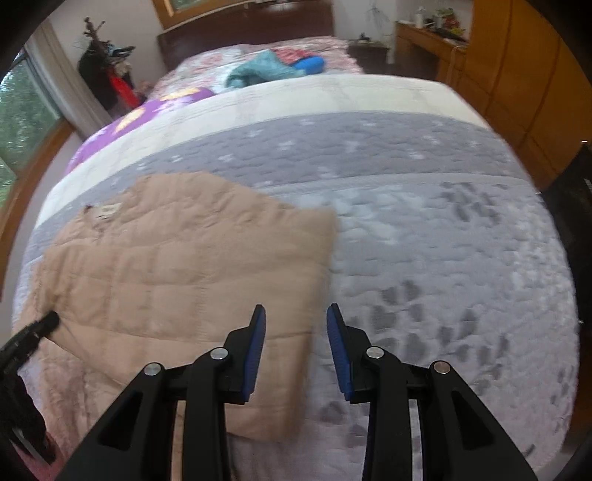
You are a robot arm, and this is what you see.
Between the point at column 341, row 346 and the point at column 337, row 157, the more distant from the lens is the point at column 337, row 157.
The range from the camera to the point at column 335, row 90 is 0.36 m.
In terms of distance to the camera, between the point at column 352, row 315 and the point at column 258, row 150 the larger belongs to the point at column 258, row 150.
